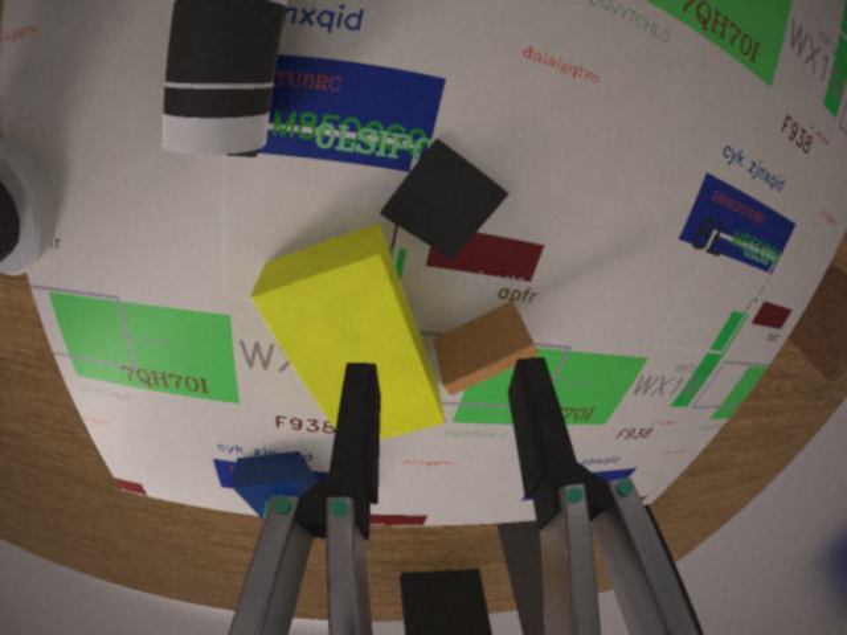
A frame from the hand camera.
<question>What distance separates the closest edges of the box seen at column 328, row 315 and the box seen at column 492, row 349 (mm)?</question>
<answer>7</answer>
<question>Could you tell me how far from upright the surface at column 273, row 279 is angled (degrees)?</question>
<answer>0</answer>
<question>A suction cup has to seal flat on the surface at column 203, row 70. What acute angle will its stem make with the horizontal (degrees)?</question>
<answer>86</answer>
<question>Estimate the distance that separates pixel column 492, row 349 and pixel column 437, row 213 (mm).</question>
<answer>82</answer>
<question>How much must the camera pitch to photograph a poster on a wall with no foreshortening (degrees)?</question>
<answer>54</answer>
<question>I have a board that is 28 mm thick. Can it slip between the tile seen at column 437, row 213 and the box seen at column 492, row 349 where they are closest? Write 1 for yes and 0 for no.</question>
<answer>1</answer>
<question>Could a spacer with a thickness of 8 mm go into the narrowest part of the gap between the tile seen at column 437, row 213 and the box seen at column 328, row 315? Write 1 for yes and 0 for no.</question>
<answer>0</answer>
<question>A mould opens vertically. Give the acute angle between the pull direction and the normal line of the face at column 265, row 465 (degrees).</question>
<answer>90</answer>
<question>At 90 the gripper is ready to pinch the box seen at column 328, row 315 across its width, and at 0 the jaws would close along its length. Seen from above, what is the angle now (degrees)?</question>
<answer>75</answer>
